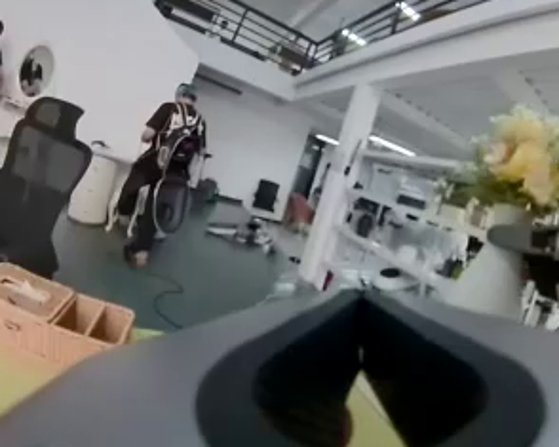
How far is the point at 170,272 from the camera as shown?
2678 mm

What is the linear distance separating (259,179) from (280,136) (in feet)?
3.63

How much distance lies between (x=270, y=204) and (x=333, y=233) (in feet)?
12.03

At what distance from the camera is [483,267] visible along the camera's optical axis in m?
0.31

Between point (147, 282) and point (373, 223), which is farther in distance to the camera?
point (373, 223)

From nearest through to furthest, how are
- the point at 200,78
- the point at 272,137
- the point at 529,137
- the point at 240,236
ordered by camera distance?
the point at 529,137, the point at 240,236, the point at 200,78, the point at 272,137

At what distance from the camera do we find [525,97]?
186.9 cm

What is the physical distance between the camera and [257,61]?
184.33 inches

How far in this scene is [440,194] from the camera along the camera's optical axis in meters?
2.06

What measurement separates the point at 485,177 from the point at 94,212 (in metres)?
3.39

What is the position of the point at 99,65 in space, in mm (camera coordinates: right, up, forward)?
(-2086, 1590, 2746)

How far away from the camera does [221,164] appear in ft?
20.30

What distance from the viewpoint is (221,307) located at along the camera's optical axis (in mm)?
2395

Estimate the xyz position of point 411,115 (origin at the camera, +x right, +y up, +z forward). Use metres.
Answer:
(1.961, 1.597, 3.751)

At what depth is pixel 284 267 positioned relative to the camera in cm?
364.5

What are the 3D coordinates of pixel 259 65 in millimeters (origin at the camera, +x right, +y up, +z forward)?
(-467, 2802, 4718)

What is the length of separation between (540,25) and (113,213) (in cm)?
405.5

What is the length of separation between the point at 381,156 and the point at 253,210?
4423mm

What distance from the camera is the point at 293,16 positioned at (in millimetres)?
6991

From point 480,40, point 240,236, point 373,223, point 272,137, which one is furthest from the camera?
point 272,137

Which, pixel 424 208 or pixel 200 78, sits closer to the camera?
pixel 424 208

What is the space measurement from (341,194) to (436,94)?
1.89 metres

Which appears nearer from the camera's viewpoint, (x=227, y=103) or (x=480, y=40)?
(x=480, y=40)
